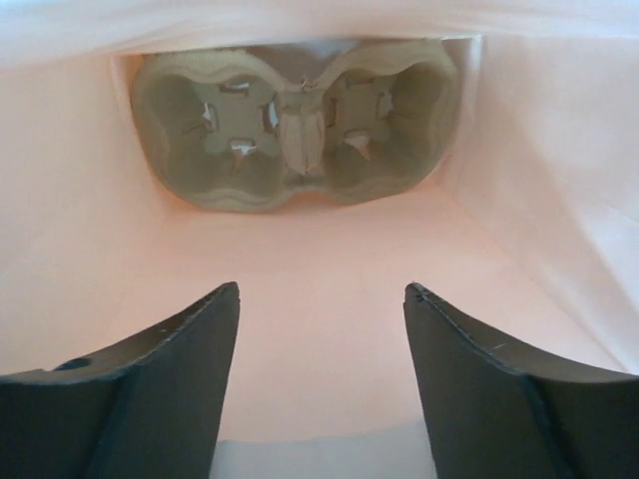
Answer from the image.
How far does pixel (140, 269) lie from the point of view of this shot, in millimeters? 221 mm
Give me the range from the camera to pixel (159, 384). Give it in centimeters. 7.8 cm
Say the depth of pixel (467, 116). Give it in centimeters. 25.7 cm
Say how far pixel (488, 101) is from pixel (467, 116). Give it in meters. 0.025 m
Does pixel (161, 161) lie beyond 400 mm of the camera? no
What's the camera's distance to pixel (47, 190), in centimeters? 15.8 cm
